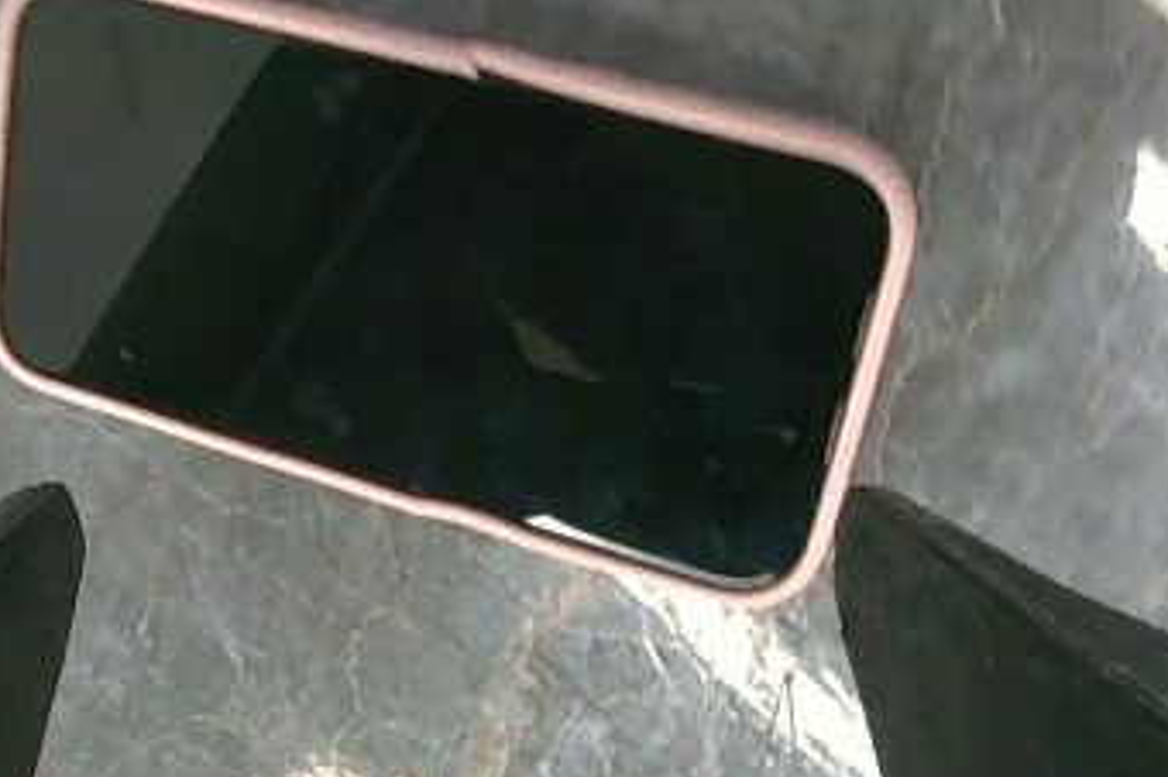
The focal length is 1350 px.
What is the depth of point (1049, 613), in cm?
10.2
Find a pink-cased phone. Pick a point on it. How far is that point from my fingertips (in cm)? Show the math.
Where the fingertips would meet: pixel (454, 517), depth ≈ 14.9 cm
Pink-cased phone: pixel (695, 111), depth ≈ 19.1 cm
Ahead = object depth − fingertip depth = 19.1 − 14.9 = 4.2 cm
Right of the fingertips ≈ 3.4 cm
Down from the fingertips ≈ -5.2 cm
Total distance = √(ahead² + right² + down²) = √(4.2² + 3.4² + (-5.2)²) = 7.5 cm
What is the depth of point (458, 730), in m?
0.247
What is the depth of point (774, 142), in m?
0.189
